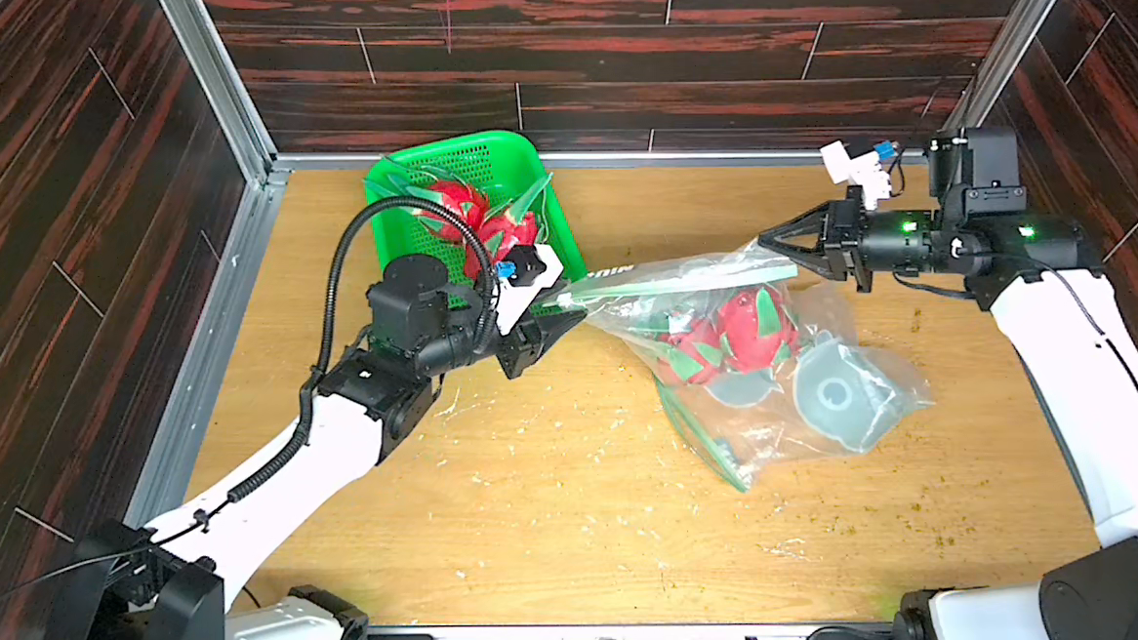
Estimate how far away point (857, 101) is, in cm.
118.9
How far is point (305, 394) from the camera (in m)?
0.580
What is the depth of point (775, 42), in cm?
107.4
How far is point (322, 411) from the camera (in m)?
0.582
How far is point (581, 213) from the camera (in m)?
1.166
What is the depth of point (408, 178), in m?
1.131
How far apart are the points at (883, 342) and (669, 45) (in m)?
0.527
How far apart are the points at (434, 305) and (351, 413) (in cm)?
11.1
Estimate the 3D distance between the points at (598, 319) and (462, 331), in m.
0.158
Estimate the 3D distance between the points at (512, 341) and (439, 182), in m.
0.449
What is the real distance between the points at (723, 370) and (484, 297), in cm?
36.2
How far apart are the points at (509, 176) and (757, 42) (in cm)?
43.5
